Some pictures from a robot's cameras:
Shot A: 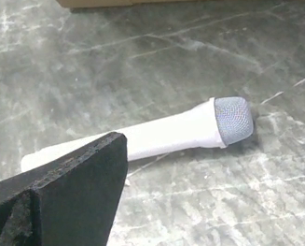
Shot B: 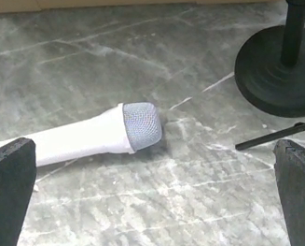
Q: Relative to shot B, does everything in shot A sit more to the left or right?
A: right
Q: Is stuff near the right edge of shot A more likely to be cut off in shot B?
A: no
